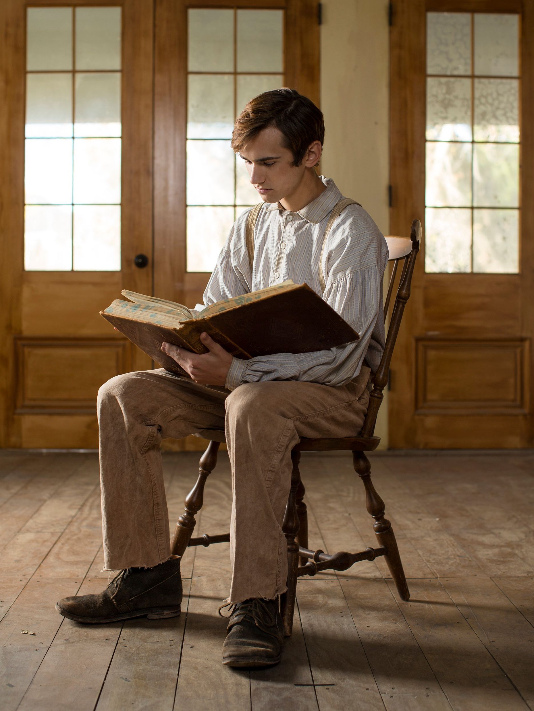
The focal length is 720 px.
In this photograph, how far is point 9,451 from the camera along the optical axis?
3.54 meters

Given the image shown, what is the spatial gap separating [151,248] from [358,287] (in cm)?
218

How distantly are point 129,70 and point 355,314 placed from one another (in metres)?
2.52

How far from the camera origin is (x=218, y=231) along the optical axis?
358 cm

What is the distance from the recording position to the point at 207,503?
2630 mm

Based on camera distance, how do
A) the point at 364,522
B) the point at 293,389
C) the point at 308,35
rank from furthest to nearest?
the point at 308,35, the point at 364,522, the point at 293,389

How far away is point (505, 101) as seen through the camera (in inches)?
142

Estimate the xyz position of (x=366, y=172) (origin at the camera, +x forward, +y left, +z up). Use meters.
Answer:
(3.53, -0.49, 0.91)

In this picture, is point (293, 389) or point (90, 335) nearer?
point (293, 389)

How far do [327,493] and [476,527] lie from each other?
63 cm

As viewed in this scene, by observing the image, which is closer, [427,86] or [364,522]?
[364,522]

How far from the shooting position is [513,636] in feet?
4.97

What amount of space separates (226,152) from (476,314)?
4.89 feet

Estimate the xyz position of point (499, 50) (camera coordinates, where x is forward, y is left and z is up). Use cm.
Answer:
(359, -117, 153)

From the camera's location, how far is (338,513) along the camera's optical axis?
8.18 feet

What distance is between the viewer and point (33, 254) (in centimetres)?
357

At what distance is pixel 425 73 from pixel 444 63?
123mm

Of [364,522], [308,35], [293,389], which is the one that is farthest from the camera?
[308,35]

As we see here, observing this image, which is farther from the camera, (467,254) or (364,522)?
(467,254)

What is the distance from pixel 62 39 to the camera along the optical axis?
353 centimetres

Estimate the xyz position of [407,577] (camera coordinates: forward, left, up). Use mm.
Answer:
(1889, -370, -585)

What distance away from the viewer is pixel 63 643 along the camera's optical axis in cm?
147

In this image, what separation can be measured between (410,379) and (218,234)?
1202 millimetres
